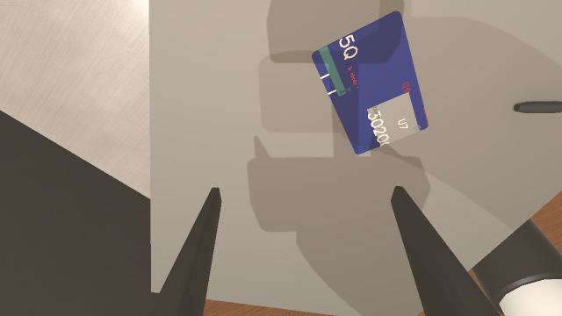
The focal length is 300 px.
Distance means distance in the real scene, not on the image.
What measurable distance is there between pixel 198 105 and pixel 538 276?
14.19 inches

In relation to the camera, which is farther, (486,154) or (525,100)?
(486,154)

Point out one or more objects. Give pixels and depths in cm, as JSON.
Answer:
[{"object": "plug", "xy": [539, 107], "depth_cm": 19.2}, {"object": "card", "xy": [373, 83], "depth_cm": 18.9}]

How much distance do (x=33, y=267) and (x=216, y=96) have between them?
17.19 inches

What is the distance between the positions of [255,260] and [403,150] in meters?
0.185

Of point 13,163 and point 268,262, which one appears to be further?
point 13,163

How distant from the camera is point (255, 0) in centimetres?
16.1

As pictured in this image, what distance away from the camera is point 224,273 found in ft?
1.063

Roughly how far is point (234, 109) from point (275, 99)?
2.9cm

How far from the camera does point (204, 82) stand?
0.190 m

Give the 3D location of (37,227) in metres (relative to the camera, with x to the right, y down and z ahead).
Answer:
(-0.376, 0.108, 0.456)

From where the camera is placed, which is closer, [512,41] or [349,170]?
[512,41]

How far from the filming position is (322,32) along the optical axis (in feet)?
0.562

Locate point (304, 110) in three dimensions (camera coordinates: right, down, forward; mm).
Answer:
(16, -33, 202)

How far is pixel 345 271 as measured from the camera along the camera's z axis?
0.322 meters

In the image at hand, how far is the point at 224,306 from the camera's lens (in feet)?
5.911

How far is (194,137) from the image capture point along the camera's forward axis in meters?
0.215

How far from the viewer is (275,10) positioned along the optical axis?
16.4cm
